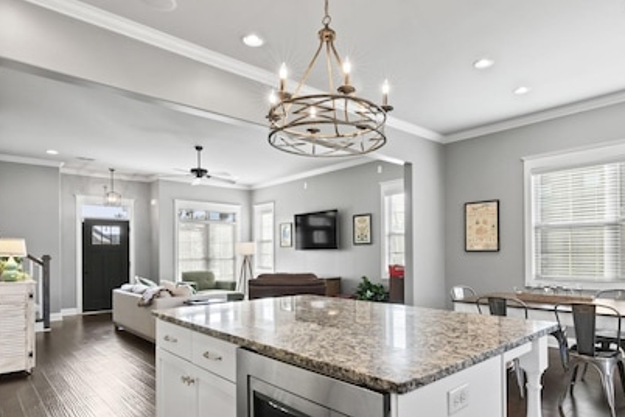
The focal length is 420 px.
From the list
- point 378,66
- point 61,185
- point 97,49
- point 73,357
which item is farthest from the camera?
point 61,185

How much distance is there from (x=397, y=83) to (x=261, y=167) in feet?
15.2

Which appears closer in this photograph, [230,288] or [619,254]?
[619,254]

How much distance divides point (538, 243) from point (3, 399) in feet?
18.8

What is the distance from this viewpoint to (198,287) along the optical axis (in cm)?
920

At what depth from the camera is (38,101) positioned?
5132mm

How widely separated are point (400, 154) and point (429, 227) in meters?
1.16

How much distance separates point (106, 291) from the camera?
9213 mm

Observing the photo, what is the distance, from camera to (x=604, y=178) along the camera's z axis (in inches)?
176

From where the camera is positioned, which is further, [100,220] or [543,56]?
[100,220]

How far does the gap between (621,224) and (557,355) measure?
1.64 metres

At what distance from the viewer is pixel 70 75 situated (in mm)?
3160

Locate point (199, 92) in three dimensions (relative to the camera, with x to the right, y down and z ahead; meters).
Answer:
(-0.93, -0.96, 3.76)

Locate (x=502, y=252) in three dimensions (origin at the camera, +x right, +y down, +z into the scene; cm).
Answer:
(255, 59, 527)

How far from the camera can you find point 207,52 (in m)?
3.77

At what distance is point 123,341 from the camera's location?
239 inches

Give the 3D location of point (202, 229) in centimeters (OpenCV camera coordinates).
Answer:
(-250, 53, 1009)

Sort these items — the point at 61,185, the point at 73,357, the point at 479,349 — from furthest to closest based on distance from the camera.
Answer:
the point at 61,185 > the point at 73,357 > the point at 479,349

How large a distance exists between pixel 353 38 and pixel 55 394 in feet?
13.1

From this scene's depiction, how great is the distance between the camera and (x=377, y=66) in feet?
13.0

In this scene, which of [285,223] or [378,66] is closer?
[378,66]

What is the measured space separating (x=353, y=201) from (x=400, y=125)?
98.8 inches

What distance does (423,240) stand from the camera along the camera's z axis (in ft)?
18.7
